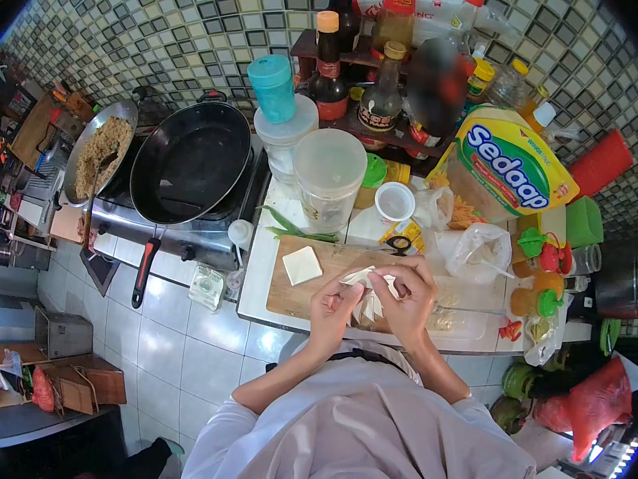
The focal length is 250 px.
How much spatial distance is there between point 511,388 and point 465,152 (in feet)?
5.734

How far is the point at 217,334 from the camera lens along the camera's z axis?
4.182ft

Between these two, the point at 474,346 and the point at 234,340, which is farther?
the point at 234,340

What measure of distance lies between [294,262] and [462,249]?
29.3cm

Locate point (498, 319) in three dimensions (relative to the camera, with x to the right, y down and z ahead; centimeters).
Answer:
(40.4, 17.5, 41.8)

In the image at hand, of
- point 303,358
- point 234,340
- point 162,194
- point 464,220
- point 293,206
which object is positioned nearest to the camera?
point 303,358

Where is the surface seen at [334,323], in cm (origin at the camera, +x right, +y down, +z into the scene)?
(1.9, 10.1, 28.4)

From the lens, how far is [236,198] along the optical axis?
59.1 centimetres

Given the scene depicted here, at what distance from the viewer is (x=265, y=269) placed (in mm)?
466

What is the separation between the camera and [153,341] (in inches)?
49.11

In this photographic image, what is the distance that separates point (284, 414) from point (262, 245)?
324mm

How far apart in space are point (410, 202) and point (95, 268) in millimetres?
2118

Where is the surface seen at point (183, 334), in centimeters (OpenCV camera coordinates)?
(-84.2, 58.7, 127.6)

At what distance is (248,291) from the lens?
1.509 feet

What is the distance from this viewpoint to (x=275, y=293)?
1.302ft

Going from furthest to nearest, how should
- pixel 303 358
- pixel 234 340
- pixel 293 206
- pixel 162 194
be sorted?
pixel 234 340 > pixel 162 194 > pixel 293 206 > pixel 303 358

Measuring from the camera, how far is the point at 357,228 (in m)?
0.482

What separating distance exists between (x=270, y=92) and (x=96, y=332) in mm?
2139

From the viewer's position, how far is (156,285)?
1.308 meters

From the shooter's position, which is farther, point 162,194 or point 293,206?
point 162,194

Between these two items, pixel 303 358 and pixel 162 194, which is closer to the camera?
pixel 303 358

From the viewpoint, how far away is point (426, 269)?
10.84 inches

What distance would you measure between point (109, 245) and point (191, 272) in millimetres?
429
